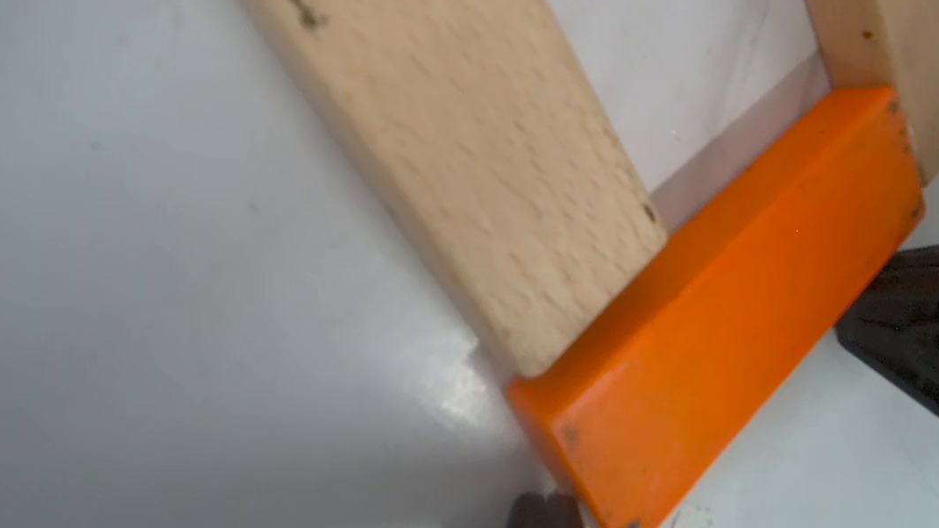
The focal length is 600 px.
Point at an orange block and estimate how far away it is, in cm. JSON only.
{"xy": [650, 395], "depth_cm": 8.9}
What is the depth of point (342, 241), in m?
0.078
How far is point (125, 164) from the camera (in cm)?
6.6
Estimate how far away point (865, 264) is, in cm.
11.3
